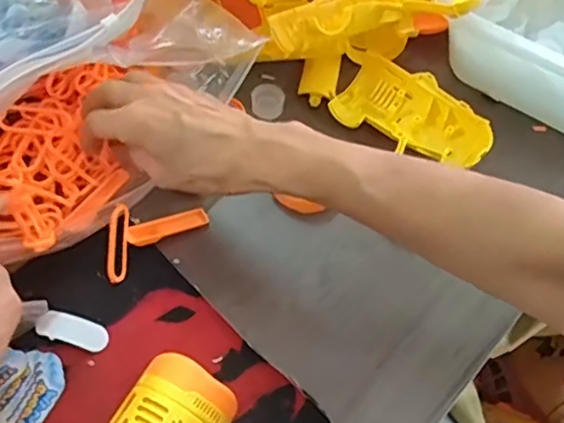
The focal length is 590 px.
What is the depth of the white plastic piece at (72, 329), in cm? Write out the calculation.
Opposite edges: (37, 319), (108, 341)
True span ≈ 5.0 cm
Span in the image = √((108 − 37)² + (341 − 319)²) = 74 px
Depth = focal length × true span ÷ span in the image = 590 × 5.0 ÷ 74 = 39.9 cm
